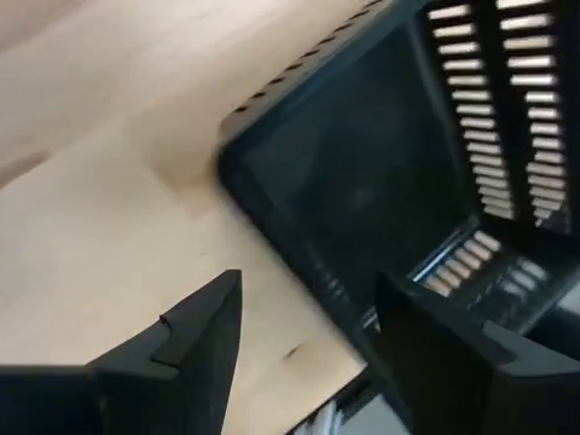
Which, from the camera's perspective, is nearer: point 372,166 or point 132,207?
point 132,207

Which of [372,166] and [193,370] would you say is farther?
[372,166]

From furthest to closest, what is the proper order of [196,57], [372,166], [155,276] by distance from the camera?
[372,166] → [155,276] → [196,57]

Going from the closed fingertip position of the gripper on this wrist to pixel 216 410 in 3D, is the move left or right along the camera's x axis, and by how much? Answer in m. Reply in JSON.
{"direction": "left", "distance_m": 0.021}

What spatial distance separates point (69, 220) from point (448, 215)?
179mm

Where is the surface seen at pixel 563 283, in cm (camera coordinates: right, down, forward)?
(12.9, 3.1, 18.6)

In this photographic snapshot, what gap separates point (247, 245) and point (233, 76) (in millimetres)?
69

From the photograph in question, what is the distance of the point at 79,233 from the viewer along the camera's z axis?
132mm

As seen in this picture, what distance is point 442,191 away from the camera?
204 mm

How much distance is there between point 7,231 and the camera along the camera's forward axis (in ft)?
0.40

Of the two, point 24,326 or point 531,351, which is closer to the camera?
point 531,351

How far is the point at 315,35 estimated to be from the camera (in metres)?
0.15

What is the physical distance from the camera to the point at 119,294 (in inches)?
5.84

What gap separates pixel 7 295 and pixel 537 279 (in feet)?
0.73

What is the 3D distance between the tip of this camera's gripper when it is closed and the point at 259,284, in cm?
7.5

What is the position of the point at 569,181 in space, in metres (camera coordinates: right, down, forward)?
(0.119, -0.015, 0.169)

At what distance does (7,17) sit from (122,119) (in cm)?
3.8

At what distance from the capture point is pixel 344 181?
0.18 m

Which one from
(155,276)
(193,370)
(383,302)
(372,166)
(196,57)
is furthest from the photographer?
(372,166)

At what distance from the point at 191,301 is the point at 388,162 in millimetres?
131

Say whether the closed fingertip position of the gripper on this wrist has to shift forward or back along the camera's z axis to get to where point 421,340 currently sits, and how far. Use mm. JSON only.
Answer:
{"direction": "back", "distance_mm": 32}

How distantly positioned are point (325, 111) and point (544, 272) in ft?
0.44

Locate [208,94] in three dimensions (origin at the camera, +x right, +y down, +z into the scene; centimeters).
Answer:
(-2.9, -4.3, 13.6)

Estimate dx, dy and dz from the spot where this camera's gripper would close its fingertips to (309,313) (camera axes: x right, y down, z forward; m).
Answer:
(0.003, 0.030, 0.095)

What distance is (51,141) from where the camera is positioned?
0.386 feet

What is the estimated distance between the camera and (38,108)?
11.3 cm

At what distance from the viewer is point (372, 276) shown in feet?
0.67
